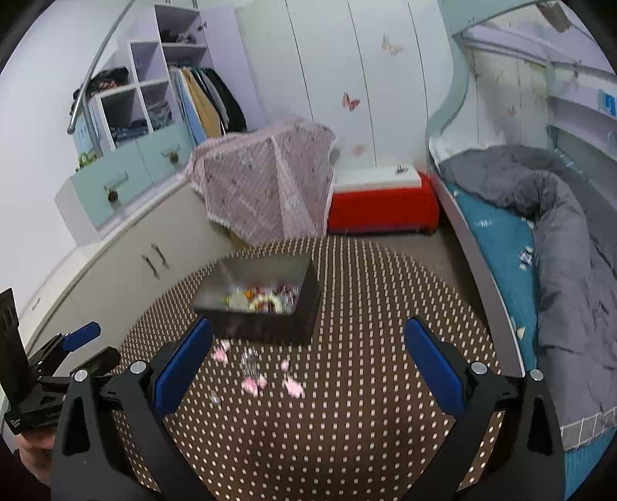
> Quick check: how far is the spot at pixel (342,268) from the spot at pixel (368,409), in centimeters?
21.2 centimeters
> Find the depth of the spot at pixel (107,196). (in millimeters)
672 millimeters
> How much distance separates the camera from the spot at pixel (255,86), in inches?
51.9 inches
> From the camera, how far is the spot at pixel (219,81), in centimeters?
118.0 centimeters
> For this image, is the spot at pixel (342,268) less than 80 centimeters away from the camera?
yep
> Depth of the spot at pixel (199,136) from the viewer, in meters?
1.106 meters
